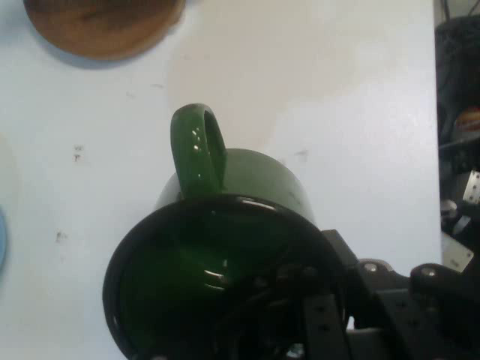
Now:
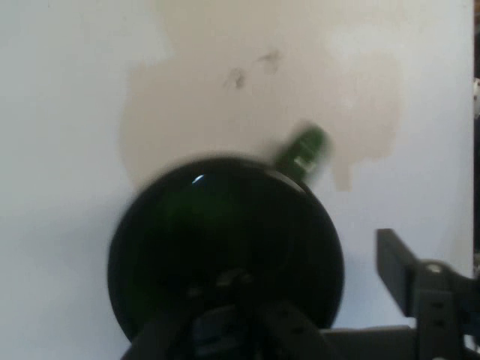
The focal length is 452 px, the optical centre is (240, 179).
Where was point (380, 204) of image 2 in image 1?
[376, 251]
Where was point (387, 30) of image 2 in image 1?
[381, 136]
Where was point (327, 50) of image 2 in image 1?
[341, 147]
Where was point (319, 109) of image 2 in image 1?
[335, 184]
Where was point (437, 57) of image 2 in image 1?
[415, 155]
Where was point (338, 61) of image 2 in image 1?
[348, 154]
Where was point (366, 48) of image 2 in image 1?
[367, 147]
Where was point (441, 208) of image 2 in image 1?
[419, 257]
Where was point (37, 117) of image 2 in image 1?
[153, 180]
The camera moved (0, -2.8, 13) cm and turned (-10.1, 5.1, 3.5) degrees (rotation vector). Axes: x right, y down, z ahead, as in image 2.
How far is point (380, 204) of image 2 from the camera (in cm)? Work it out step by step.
Match in image 1: (376, 251)
Lens distortion: small
Corrected for the turn = (376, 251) rotated by (10.1, -5.1, -3.5) degrees = (333, 163)
Shift in x = 333 - 380 = -47 px
Pixels from centre = 333 - 240 = 93 px
Depth = (focal length * move right - pixels from centre * move ahead) / shift = (452 * 0 - 93 * 13) / (-47) = (0 - 1209) / (-47) = -1209 / (-47) = 25.7 cm
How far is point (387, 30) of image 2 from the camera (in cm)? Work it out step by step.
Match in image 1: (381, 136)
Lens distortion: small
Corrected for the turn = (381, 136) rotated by (10.1, -5.1, -3.5) degrees = (337, 48)
Shift in x = 337 - 387 = -50 px
Pixels from centre = 337 - 240 = 97 px
Depth = (focal length * move right - pixels from centre * move ahead) / shift = (452 * 0 - 97 * 13) / (-50) = (0 - 1261) / (-50) = -1261 / (-50) = 25.2 cm
